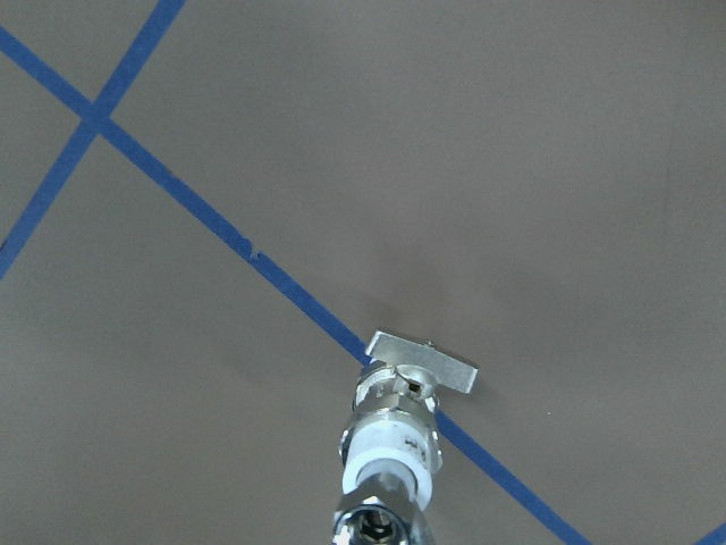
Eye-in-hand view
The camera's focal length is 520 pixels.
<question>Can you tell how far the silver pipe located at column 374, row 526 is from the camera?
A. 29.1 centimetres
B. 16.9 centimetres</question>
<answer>B. 16.9 centimetres</answer>
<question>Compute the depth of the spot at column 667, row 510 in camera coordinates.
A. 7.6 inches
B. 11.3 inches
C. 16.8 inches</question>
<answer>B. 11.3 inches</answer>
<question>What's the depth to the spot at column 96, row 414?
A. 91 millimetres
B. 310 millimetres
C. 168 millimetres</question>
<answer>B. 310 millimetres</answer>
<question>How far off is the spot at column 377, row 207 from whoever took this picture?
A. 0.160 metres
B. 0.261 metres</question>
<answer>B. 0.261 metres</answer>
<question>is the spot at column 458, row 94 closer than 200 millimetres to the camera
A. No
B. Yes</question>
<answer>A. No</answer>
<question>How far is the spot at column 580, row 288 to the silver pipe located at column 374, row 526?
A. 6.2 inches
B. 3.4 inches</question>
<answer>A. 6.2 inches</answer>
